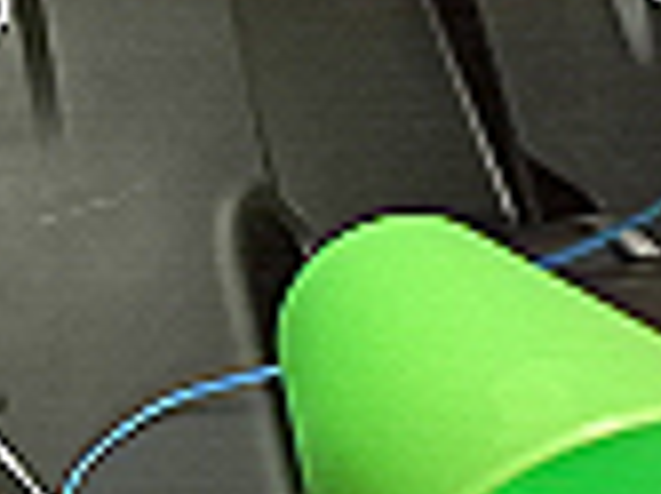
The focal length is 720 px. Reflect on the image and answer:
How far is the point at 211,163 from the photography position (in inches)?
17.11

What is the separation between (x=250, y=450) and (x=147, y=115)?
205mm

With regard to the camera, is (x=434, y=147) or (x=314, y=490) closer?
(x=314, y=490)

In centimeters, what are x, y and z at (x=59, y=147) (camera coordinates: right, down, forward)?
(-15.8, -5.8, 40.2)

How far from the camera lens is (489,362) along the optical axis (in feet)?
0.479

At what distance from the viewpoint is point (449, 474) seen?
133 mm

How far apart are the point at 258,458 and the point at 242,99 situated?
0.711 ft

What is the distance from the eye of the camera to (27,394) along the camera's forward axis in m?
0.367

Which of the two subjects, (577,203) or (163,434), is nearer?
(163,434)

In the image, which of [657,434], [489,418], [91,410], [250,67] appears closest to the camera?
[489,418]

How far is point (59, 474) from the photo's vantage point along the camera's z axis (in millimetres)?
364

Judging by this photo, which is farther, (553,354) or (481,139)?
(481,139)

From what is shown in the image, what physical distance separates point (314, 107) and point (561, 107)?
0.182 m

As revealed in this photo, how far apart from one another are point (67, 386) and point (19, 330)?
0.132ft

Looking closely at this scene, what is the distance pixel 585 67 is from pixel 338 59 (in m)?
0.187

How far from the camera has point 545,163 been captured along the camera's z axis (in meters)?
0.546

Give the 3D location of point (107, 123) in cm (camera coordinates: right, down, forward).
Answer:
(-13.3, -7.4, 41.6)

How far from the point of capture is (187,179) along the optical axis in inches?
16.80

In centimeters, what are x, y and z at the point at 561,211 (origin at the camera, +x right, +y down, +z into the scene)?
(15.9, -2.6, 54.6)

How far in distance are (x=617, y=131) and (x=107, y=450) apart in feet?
1.423

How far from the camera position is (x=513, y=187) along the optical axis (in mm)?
546

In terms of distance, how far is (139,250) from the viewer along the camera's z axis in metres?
0.406

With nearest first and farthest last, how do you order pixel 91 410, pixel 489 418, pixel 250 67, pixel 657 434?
pixel 489 418 → pixel 657 434 → pixel 91 410 → pixel 250 67
